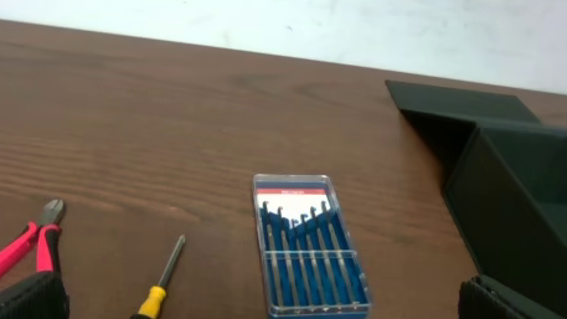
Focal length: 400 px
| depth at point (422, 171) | 42.3 cm |
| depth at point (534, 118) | 54.5 cm |
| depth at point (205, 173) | 36.8 cm |
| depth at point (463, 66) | 60.1 cm |
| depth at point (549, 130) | 36.1 cm |
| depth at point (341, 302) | 27.1 cm |
